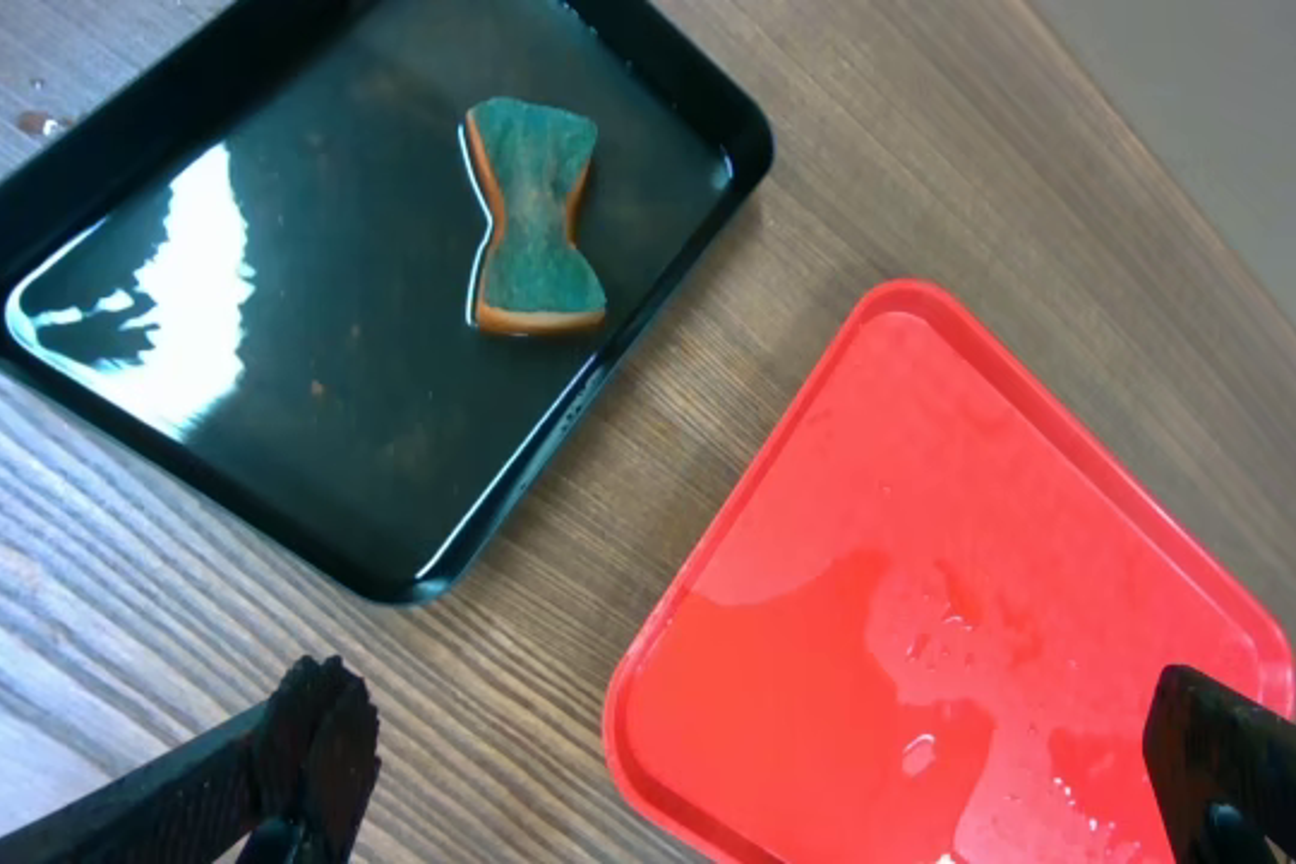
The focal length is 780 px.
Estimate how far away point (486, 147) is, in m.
0.315
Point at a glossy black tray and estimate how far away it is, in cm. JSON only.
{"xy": [238, 231], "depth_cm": 29.6}
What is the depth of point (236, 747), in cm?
7.3
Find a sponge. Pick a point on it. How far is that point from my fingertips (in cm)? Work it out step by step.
Where the fingertips would meet: pixel (750, 710), depth ≈ 9.5 cm
Sponge: pixel (536, 289), depth ≈ 31.3 cm
Forward = object depth - fingertip depth = 31.3 - 9.5 = 21.8 cm
Right of the fingertips ≈ -8.8 cm
Down from the fingertips ≈ -9.2 cm
Total distance = sqrt(forward^2 + right^2 + down^2) = sqrt(21.8^2 + (-8.8)^2 + (-9.2)^2) = 25.2 cm
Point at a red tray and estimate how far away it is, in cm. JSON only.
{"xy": [942, 591], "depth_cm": 41.4}
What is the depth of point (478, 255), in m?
0.332
